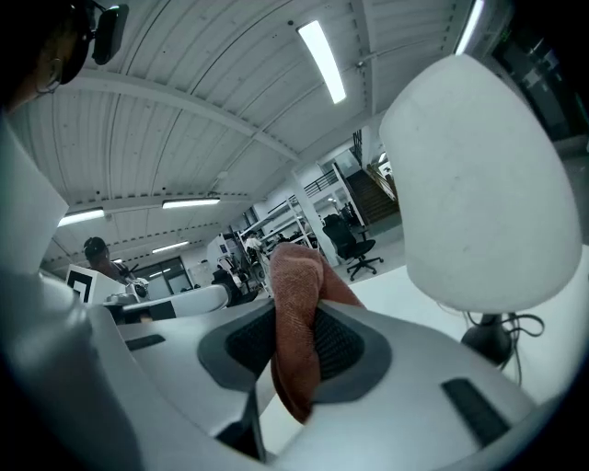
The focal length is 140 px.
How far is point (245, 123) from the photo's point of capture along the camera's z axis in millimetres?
1607

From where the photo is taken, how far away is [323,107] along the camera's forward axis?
6.284 feet

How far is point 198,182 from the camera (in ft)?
7.762

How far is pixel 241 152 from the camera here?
6.752 feet

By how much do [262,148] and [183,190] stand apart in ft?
5.974

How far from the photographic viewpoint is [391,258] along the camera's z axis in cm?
206.5

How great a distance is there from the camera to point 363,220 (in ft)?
14.376

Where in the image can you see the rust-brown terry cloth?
(294, 275)

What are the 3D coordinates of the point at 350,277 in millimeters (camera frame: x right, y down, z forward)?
(918, 756, 2235)

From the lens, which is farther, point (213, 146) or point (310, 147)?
point (310, 147)

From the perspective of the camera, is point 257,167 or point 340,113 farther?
point 257,167

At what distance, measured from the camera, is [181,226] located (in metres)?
3.414

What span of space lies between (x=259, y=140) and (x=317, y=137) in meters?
1.490

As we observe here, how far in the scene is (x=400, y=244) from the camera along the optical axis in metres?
2.287

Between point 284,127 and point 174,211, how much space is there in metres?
3.029

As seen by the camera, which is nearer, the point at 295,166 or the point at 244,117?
the point at 244,117

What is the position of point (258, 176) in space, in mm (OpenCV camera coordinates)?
(-964, -1437, 3276)

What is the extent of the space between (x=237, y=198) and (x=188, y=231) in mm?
2018
